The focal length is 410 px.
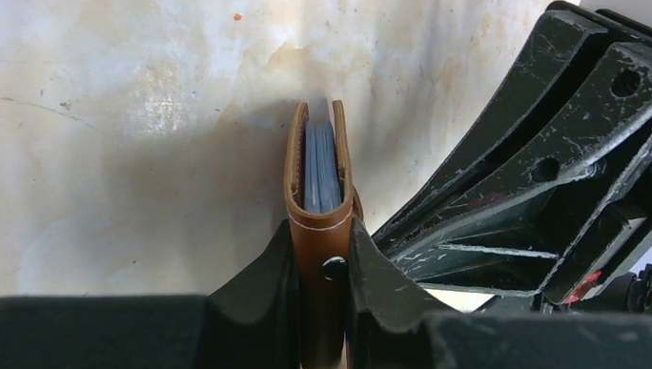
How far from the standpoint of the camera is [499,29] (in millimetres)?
261

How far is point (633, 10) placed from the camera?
138 mm

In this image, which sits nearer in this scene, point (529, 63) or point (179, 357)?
point (179, 357)

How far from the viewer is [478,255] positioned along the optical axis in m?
0.167

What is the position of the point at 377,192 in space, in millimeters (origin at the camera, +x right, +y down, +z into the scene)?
(26, 4, 205)

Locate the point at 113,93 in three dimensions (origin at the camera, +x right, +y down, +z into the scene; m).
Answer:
(-0.058, -0.025, 0.111)

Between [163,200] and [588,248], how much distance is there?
0.493 ft

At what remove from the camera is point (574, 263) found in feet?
0.516

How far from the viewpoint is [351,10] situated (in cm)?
16.6

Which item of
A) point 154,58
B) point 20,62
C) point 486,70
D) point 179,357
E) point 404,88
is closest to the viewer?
point 179,357

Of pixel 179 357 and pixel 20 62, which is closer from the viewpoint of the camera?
pixel 179 357

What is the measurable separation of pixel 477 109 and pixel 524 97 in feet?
0.392

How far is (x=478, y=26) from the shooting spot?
240mm

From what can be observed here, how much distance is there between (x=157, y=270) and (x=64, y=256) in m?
0.028

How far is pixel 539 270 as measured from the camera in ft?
0.545

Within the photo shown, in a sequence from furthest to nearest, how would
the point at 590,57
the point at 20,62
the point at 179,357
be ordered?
the point at 590,57 → the point at 20,62 → the point at 179,357

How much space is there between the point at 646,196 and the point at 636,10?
6.4 cm

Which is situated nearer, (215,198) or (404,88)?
(215,198)

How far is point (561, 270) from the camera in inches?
6.39

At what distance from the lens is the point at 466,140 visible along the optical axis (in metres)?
0.156

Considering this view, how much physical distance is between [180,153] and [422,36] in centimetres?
13.6

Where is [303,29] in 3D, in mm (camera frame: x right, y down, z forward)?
(-8, -58, 151)

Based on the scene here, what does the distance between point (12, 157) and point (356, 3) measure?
5.18 inches
